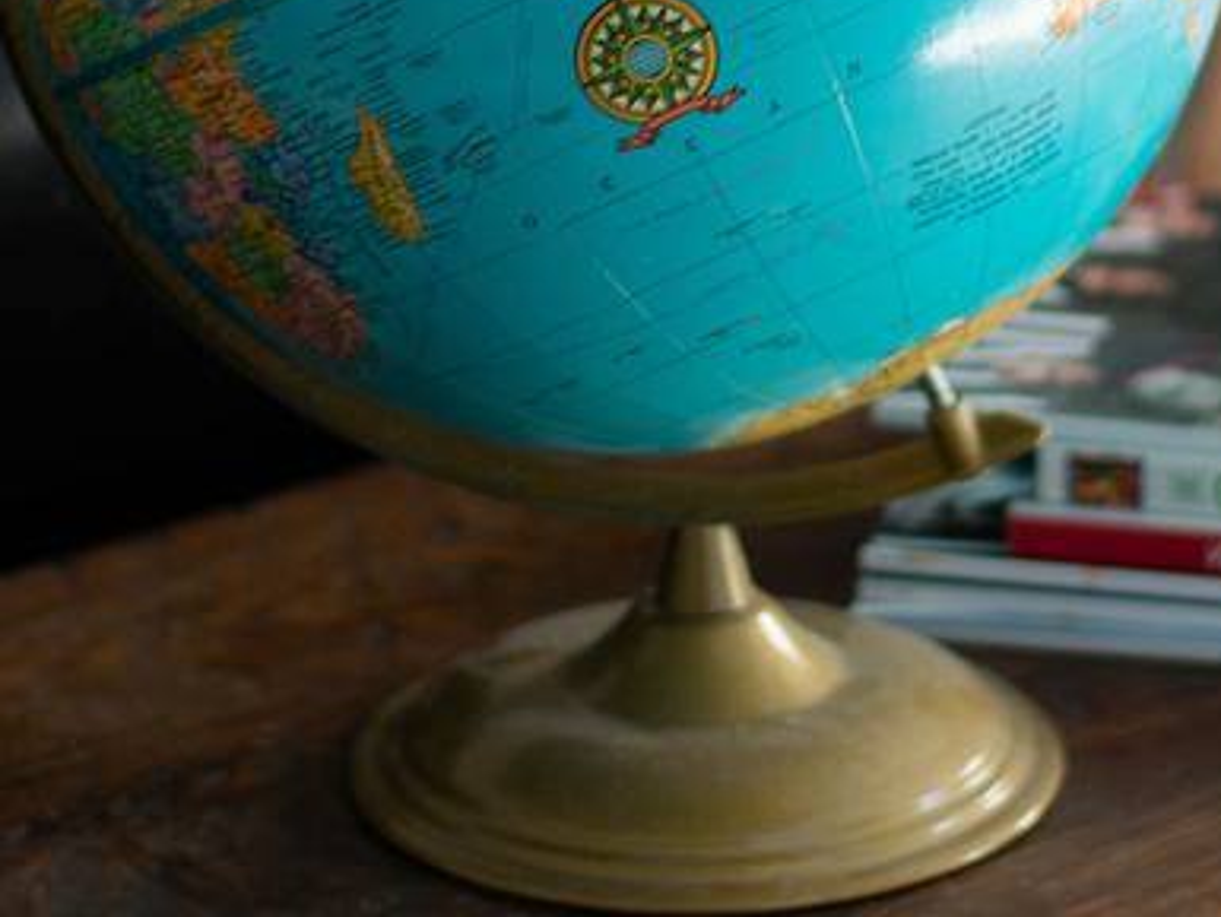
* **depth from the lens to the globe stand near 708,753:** 147 cm
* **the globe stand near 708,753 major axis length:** 17 cm
